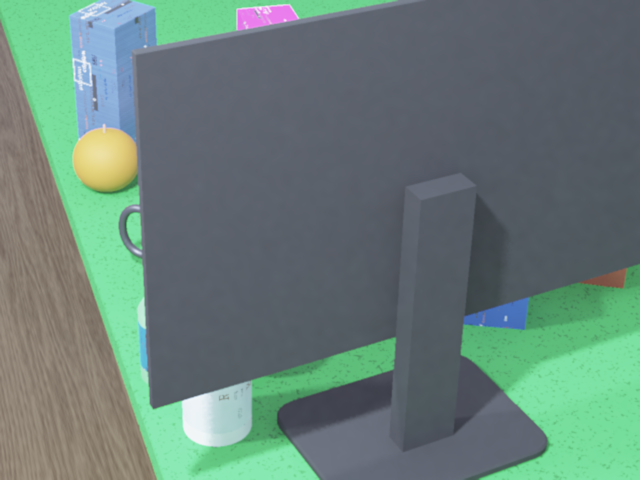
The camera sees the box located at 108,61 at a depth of 1.70 m.
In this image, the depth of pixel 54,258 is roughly 3.09 m.
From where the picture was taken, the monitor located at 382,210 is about 1.19 m away.
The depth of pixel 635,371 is 1.44 m.
